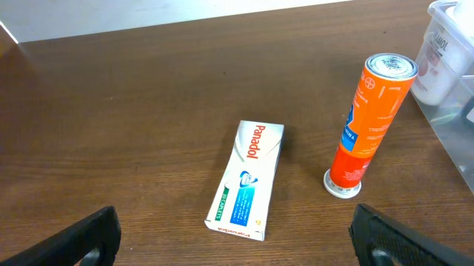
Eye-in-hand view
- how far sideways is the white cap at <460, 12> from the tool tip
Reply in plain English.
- Relative to the jaws, the side-to-side position of the white cap at <460, 12> is 219 millimetres to the right.
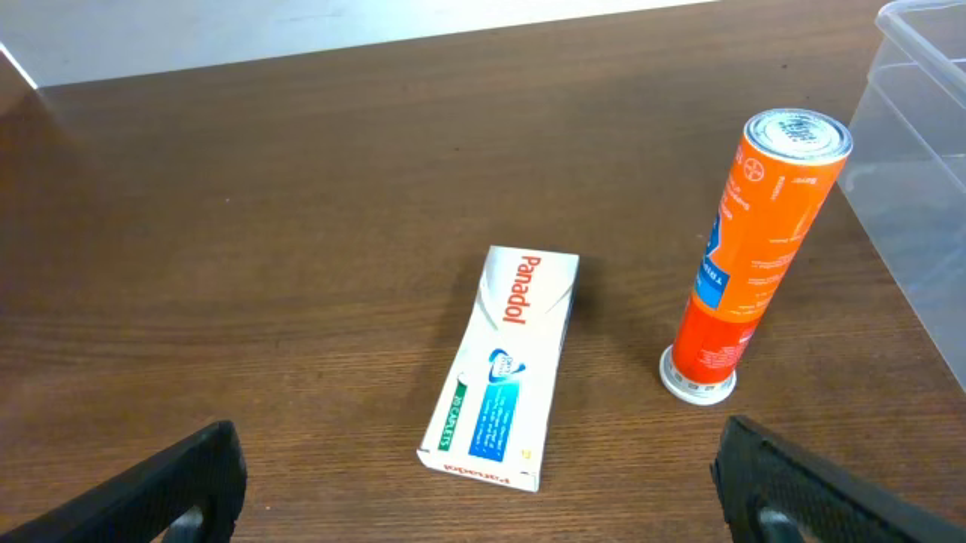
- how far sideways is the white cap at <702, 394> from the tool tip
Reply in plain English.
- Relative to the jaws, the side-to-side position of the white cap at <702, 394> is 102 millimetres to the right.
